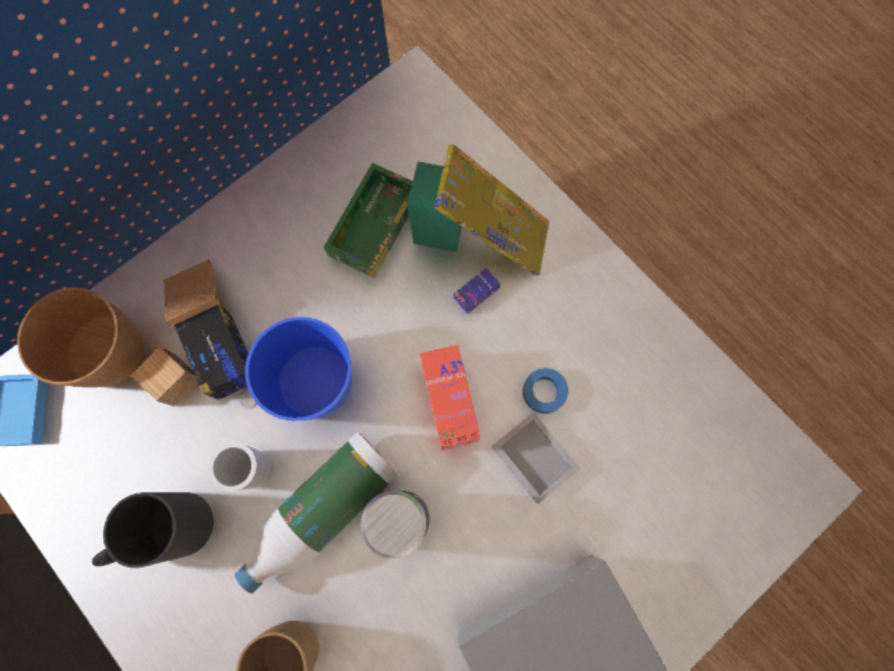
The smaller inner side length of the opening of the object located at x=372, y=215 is 2.2 inches.
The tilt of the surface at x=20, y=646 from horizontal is 90 deg.
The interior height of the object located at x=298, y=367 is 3.4 inches.
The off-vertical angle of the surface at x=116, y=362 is 5 deg.
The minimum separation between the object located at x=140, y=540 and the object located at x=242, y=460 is 1.6 inches.
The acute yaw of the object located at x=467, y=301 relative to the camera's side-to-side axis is 40 deg.
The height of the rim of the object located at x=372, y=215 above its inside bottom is 1.0 inches.
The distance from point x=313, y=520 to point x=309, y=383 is 6.9 inches.
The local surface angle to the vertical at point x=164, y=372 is 90 deg.
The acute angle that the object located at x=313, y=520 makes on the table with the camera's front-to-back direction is 46 deg.
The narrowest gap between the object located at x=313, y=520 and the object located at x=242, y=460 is 1.4 inches.
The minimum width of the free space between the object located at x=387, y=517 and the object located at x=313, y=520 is 0.2 inches.
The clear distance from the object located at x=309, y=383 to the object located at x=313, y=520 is 1.4 inches.
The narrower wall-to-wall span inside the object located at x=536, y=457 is 2.0 inches.
